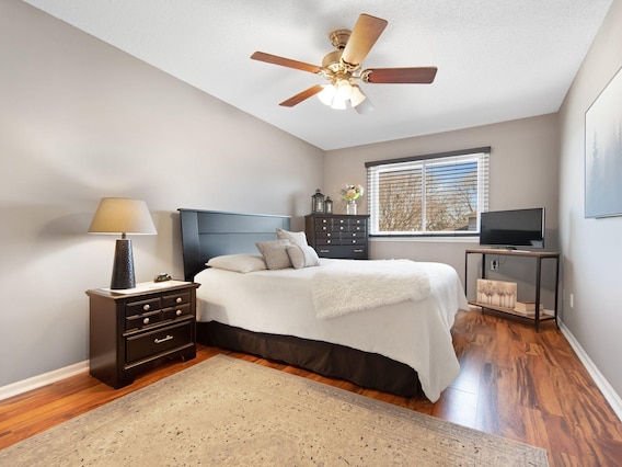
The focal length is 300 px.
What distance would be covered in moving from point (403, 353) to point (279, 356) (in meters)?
1.05

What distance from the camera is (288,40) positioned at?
233 cm

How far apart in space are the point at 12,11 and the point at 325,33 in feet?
6.80

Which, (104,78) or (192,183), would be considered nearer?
(104,78)

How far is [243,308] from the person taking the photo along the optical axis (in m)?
2.57

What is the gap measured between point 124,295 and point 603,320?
3271mm

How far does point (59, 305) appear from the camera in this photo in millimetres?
2236

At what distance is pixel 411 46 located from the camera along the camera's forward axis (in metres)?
2.35

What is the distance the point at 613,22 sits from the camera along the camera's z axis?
1815mm

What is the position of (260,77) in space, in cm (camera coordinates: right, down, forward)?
(-48, -151, 290)

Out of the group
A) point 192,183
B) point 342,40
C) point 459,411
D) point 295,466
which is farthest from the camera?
point 192,183

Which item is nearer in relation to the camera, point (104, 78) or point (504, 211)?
point (104, 78)

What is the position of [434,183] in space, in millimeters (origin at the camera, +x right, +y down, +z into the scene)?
(1895, -761, 4463)

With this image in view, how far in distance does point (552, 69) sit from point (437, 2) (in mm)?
1571

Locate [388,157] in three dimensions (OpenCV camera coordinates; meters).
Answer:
(1.27, -1.24, 4.80)

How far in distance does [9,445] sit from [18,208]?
1.39 meters

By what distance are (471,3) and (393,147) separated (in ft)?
9.45

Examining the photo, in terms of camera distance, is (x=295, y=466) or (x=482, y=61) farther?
(x=482, y=61)

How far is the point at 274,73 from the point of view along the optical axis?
111 inches

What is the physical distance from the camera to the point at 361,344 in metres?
2.00

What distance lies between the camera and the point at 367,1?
1894 millimetres

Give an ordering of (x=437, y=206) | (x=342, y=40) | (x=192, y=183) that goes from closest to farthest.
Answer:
1. (x=342, y=40)
2. (x=192, y=183)
3. (x=437, y=206)

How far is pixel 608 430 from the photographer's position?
4.90ft
